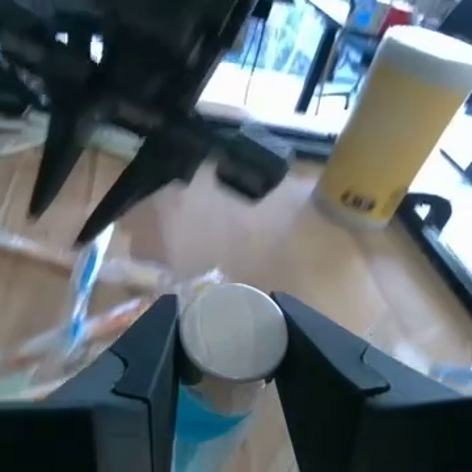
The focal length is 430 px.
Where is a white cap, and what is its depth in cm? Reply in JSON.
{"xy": [235, 338], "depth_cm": 8.5}
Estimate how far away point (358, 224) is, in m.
0.53
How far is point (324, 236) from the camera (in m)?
0.51
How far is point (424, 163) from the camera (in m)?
0.48
